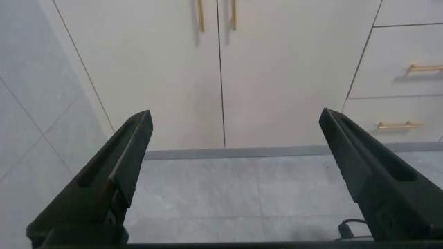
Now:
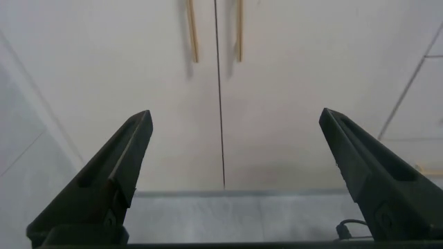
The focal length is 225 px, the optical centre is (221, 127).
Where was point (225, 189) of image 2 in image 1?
[225, 146]
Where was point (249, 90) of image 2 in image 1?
[242, 55]
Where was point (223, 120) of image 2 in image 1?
[223, 81]
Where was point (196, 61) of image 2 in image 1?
[202, 30]
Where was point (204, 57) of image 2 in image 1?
[208, 28]
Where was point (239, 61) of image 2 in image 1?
[234, 30]
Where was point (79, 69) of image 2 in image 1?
[115, 38]
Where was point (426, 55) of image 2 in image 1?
[373, 26]
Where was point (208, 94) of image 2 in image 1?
[211, 59]
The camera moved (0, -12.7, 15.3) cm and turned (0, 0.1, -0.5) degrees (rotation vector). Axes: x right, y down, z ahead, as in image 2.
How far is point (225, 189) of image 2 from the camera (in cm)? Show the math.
In image 1: (225, 146)
Lens distortion: small
Corrected for the turn = (225, 146) rotated by (0, -0.1, 0.5) degrees = (224, 146)
Disparity in y = 146 - 189 = -43 px
Pixels from centre = 146 - 127 = 19 px
Depth = (focal length · move down - pixels from centre · move ahead) / disparity = (225 · (-12.7) - 19 · 15.3) / (-43) = (-2857.5 - 290.7) / (-43) = -3148.2 / (-43) = 73.2 cm
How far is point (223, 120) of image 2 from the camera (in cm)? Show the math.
In image 1: (223, 81)
Lens distortion: small
Corrected for the turn = (223, 81) rotated by (0, -0.1, 0.5) degrees = (223, 81)
Disparity in y = 81 - 120 = -39 px
Pixels from centre = 81 - 127 = -46 px
Depth = (focal length · move down - pixels from centre · move ahead) / disparity = (225 · (-12.7) - (-46) · 15.3) / (-39) = (-2857.5 - (-703.8)) / (-39) = -2153.7 / (-39) = 55.2 cm
